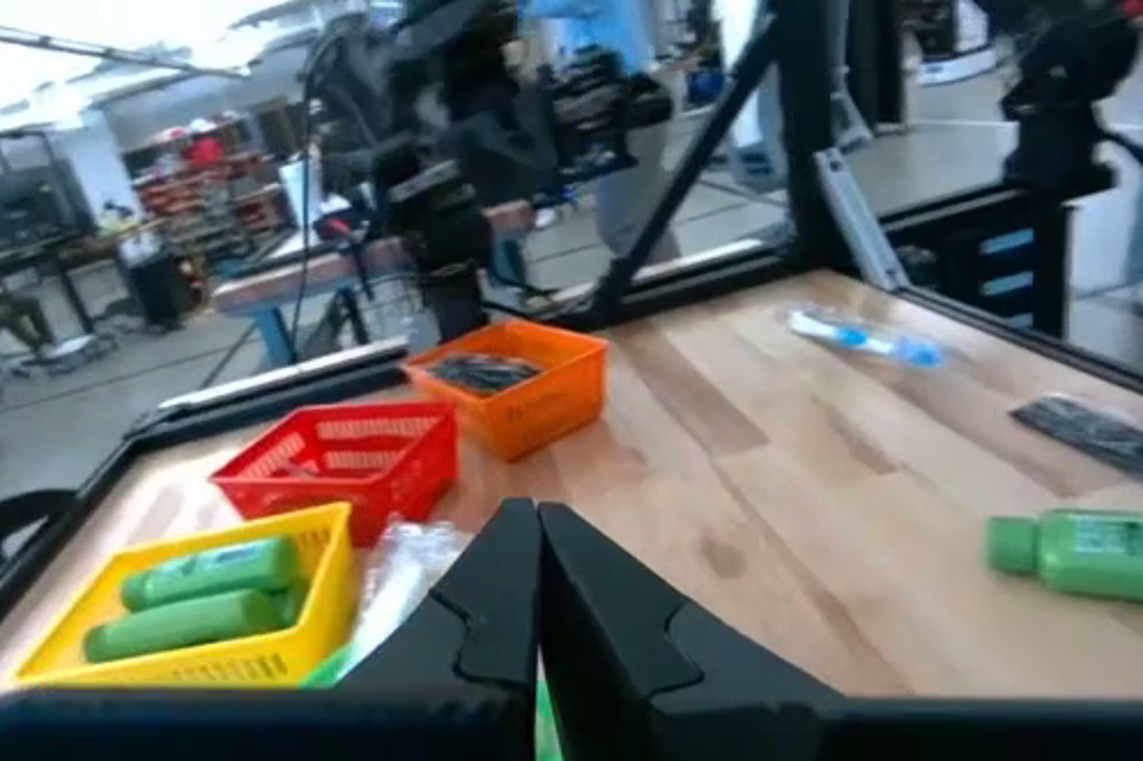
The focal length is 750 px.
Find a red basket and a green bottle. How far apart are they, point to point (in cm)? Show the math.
Red basket: at (353, 451), depth ≈ 57.5 cm
Green bottle: at (1098, 552), depth ≈ 28.0 cm
Gap in the image plane ≈ 32.9 cm
Depth gap = 57.5 - 28.0 = 29.5 cm
Total distance = sqrt(gap in the image plane^2 + depth gap^2) = sqrt(32.9^2 + 29.5^2) = 44.2 cm
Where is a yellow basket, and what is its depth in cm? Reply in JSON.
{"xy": [270, 658], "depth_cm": 33.5}
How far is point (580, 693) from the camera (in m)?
0.08
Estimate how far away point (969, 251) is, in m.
0.72
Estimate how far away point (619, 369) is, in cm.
63.8
